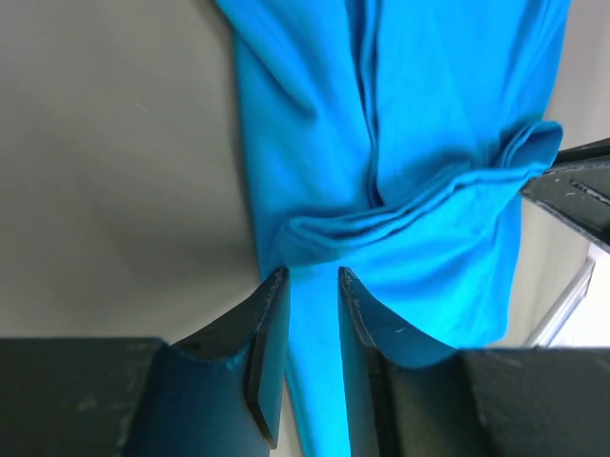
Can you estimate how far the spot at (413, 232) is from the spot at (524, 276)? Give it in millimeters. about 279 mm
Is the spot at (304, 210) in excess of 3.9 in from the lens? yep
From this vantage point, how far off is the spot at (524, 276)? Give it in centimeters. about 39.3 cm
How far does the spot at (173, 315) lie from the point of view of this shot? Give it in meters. about 0.128 m
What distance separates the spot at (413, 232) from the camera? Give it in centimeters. about 18.3 cm
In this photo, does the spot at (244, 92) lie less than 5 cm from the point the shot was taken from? nope
